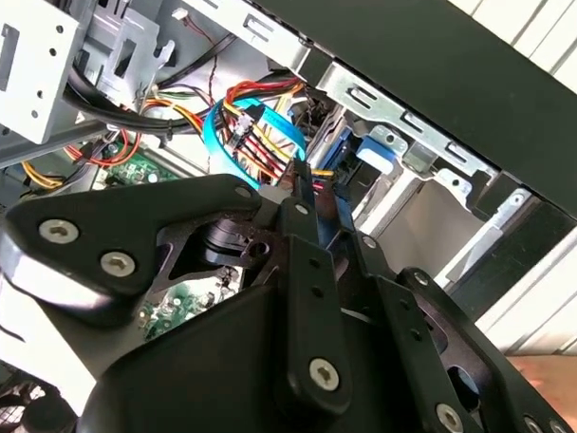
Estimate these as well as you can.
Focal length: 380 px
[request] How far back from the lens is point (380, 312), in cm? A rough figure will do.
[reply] 9 centimetres.
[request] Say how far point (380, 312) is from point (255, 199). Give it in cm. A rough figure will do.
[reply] 5 centimetres.
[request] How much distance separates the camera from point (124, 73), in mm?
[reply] 266 millimetres.
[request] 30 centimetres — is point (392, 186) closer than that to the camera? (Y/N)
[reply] Y.
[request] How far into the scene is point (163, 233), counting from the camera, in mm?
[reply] 85 millimetres.
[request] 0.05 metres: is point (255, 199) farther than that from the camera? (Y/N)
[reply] Y.
